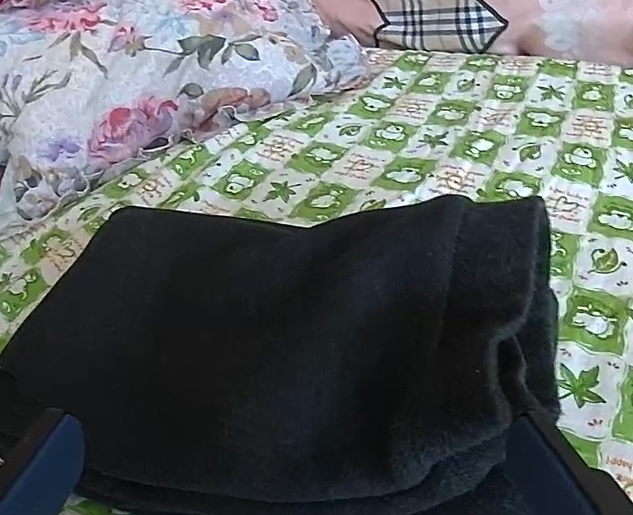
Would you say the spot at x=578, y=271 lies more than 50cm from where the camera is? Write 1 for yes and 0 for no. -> 0
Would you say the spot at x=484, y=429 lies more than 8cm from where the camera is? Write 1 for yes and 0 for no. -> 1
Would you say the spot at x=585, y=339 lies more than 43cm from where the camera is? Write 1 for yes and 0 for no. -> 0
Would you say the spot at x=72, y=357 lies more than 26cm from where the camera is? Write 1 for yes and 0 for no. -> 0
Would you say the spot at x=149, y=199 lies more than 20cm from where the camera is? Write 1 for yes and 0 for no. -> 1
